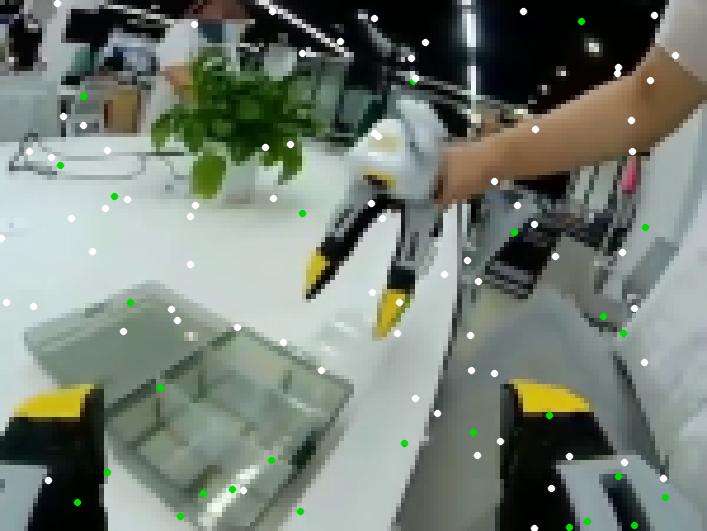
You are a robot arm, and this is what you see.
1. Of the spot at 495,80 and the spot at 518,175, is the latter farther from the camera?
no
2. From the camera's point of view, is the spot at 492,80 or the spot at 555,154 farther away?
the spot at 492,80
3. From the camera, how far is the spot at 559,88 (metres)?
approximately 4.67 metres
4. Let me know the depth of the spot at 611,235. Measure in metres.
approximately 2.36 metres
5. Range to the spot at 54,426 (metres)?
approximately 0.06 metres
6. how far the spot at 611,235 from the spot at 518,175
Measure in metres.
approximately 2.77 metres
